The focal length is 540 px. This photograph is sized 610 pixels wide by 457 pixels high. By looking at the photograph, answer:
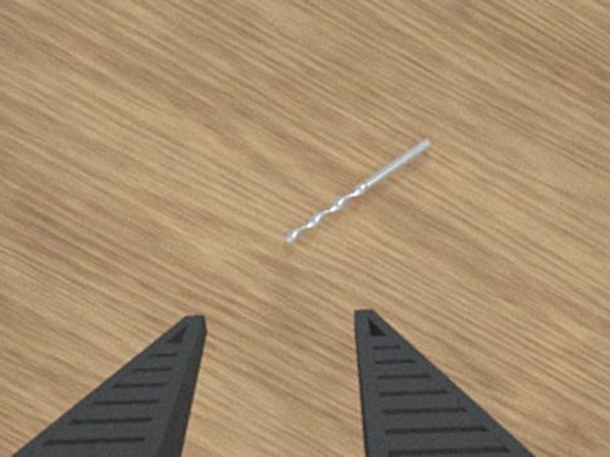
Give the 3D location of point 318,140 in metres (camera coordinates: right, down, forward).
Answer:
(0.005, -0.036, 0.216)

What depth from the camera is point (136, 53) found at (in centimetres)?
21.6

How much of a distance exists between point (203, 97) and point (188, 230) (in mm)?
54

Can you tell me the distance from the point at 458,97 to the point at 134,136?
131 millimetres

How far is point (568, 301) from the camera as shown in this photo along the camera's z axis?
0.710 feet

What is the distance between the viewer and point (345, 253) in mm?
215

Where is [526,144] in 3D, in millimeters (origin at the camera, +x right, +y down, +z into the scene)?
(91, -35, 218)

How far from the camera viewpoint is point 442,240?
21.6 cm

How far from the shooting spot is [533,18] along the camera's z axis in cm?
21.9

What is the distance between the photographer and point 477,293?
0.216m

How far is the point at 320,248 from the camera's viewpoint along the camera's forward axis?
0.215m

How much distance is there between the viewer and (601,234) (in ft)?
0.713

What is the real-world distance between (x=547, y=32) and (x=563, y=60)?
0.013 metres

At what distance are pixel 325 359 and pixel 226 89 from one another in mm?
115

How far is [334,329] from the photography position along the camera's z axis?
215mm

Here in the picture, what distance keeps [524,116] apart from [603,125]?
0.109ft

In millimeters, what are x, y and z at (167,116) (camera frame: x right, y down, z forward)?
(-55, -45, 216)
